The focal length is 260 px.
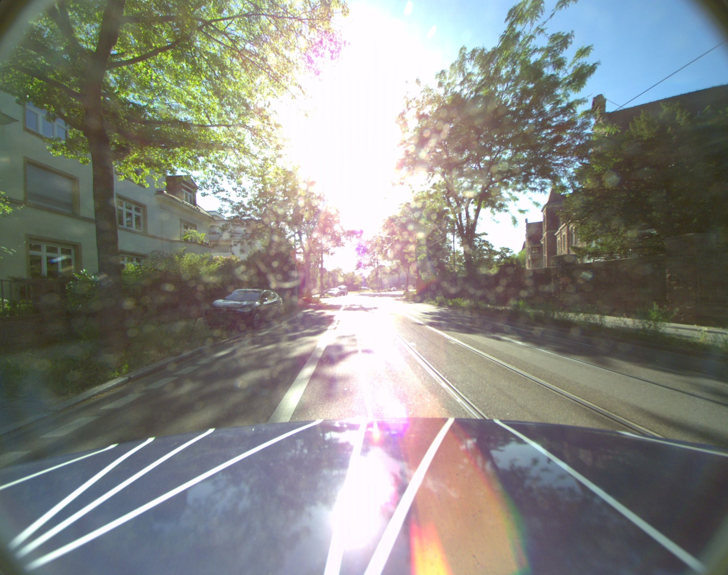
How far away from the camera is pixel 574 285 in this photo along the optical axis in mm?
12039

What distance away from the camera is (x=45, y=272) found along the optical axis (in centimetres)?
1120

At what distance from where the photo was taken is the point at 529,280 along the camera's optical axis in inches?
596

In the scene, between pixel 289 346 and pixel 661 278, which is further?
pixel 661 278

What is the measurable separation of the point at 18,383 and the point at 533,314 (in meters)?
13.0

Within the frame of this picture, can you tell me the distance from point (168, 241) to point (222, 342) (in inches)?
590

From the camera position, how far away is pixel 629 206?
1264cm

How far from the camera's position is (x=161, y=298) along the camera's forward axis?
11.7 m

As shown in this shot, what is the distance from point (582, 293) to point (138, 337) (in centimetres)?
1615

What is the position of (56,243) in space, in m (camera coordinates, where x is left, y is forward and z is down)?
(13.87, 11.48, -2.11)

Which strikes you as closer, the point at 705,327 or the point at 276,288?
the point at 705,327

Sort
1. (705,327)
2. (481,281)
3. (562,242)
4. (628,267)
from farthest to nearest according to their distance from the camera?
1. (562,242)
2. (481,281)
3. (628,267)
4. (705,327)

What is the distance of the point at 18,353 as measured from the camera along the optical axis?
626cm

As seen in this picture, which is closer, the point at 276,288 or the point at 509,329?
the point at 509,329

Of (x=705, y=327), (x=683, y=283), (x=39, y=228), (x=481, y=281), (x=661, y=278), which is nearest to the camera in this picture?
(x=705, y=327)

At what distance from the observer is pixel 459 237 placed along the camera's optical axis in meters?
14.9

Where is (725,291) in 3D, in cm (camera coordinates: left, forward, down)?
(-1004, 714, 4)

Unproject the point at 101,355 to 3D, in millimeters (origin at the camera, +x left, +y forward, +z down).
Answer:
(5291, 5132, 1301)

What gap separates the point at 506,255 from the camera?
7485 cm

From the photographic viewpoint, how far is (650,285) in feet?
29.4

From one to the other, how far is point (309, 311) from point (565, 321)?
15056mm

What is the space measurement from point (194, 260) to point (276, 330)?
36.5ft

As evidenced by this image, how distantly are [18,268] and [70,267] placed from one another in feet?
7.40
